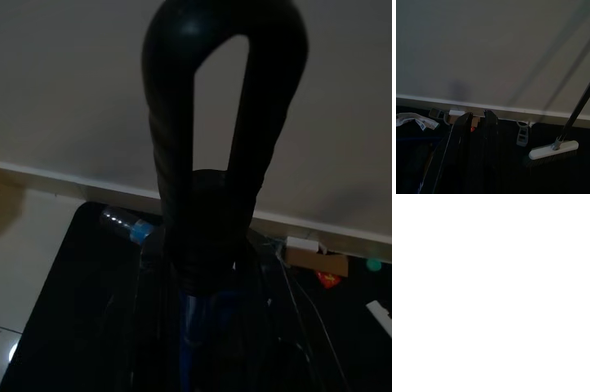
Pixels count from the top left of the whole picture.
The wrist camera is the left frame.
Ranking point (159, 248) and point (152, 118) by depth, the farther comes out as point (159, 248).
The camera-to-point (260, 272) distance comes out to 8 cm.
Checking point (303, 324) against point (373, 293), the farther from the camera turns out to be point (373, 293).
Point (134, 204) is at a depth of 86 cm.
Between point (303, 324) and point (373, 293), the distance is 83 cm.
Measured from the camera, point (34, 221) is 89 cm away.
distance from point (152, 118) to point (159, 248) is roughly 4 cm
